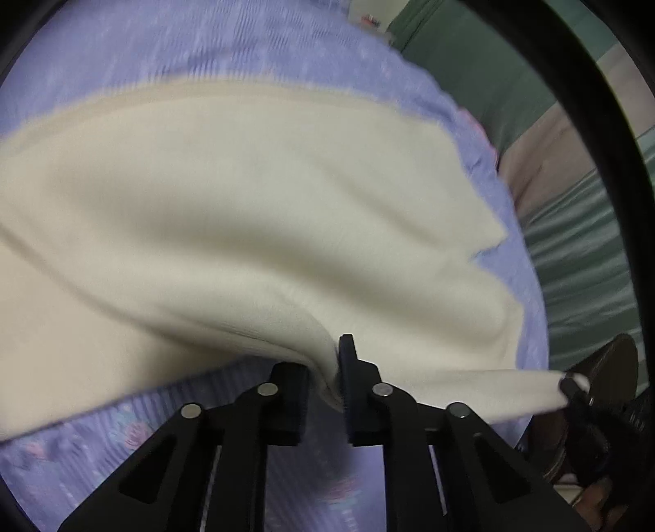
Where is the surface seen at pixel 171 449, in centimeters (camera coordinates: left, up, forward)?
(4.6, -5.2, 5.1)

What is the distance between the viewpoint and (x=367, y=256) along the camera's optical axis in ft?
0.55

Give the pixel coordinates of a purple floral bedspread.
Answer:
(205, 49)

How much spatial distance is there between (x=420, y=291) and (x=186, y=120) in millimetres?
224

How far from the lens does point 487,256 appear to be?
27.0 cm

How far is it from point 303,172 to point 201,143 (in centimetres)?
7.9

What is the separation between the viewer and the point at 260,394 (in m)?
0.07

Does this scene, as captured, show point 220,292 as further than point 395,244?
No

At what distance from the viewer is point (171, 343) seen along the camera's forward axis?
0.344ft

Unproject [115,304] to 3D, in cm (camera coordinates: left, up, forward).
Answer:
(10.5, -1.4, 9.2)

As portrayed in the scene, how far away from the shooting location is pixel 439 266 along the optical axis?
20.5 cm

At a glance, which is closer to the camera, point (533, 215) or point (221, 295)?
point (221, 295)

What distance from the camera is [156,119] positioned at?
0.13 m

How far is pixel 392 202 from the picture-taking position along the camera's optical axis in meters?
0.21

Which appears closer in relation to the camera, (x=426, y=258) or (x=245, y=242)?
(x=245, y=242)

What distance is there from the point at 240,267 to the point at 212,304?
27 mm

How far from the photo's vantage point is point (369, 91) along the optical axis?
276 mm
